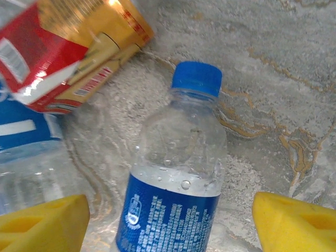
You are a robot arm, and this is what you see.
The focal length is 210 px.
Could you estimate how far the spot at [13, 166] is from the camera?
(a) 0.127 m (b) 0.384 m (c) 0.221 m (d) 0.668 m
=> (a)
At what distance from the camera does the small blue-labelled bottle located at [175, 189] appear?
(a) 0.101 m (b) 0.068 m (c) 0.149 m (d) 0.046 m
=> (a)
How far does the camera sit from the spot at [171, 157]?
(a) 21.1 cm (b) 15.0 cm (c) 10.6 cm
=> (c)
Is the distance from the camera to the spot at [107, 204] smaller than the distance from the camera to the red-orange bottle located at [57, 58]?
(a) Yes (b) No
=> (b)
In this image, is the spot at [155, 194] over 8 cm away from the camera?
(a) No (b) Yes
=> (b)
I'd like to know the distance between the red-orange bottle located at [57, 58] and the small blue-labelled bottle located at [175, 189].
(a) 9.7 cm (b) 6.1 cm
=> (a)
